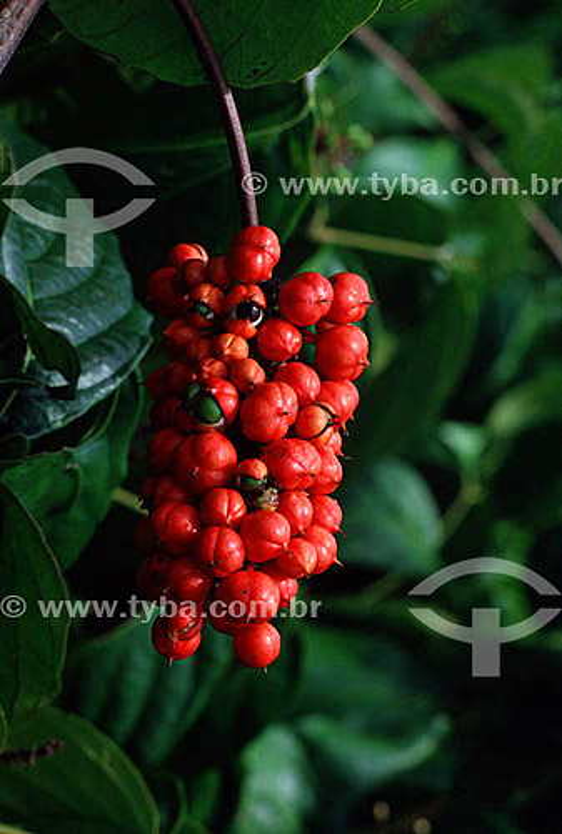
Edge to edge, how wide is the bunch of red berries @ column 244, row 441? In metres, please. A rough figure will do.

roughly 0.07 metres

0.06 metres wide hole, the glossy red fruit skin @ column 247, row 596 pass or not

Yes

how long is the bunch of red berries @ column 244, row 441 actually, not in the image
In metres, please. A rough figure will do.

around 0.16 metres

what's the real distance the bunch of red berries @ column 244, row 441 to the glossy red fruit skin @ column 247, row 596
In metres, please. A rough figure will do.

I get 0.07 metres.

